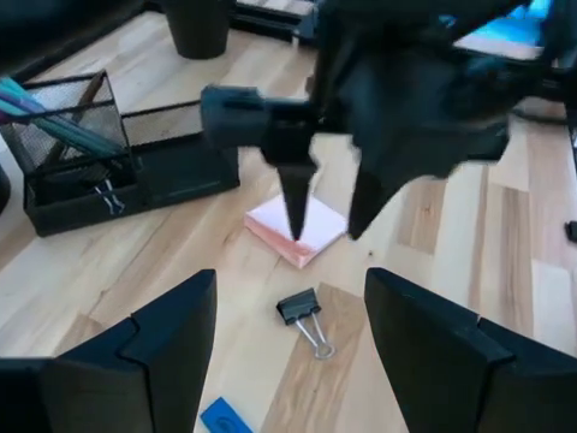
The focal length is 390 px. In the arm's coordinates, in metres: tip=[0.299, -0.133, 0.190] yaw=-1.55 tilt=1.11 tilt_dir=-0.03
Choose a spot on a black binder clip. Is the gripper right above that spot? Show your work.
Black binder clip: pixel (297, 307)
Spot straight below the gripper: below the image
Gap right in the image ≈ 0.039 m
Gap up in the image ≈ 0.107 m
Image right, in the arm's axes = (cos(yaw), sin(yaw)) = (cos(-1.55), sin(-1.55)) = (0.021, -1.000)
Image up, in the arm's axes = (-sin(yaw), cos(yaw)) = (1.000, 0.021)
Move = gap right · image right + gap up · image up = 0.039 · (0.021, -1.000) + 0.107 · (1.000, 0.021) = (0.108, -0.037) m
Goal = tip + move = (0.299, -0.133) + (0.108, -0.037) = (0.407, -0.170) m
Distance to move = √(0.108² + (-0.037)²) = 0.114 m
Lined up (within 0.02 m)? 0.114 ≥ 0.02, so no
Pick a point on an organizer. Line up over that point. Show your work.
Organizer: pixel (85, 188)
Spot straight below the gripper: below the image
Gap right in the image ≈ -0.169 m
Gap up in the image ≈ 0.232 m
Image right, in the arm's axes = (cos(yaw), sin(yaw)) = (cos(-1.55), sin(-1.55)) = (0.021, -1.000)
Image up, in the arm's axes = (-sin(yaw), cos(yaw)) = (1.000, 0.021)
Move = gap right · image right + gap up · image up = -0.169 · (0.021, -1.000) + 0.232 · (1.000, 0.021) = (0.228, 0.174) m
Goal = tip + move = (0.299, -0.133) + (0.228, 0.174) = (0.527, 0.041) m
Distance to move = √(0.228² + 0.174²) = 0.287 m
Lined up already (within 0.02 m)? 0.287 ≥ 0.02, so no
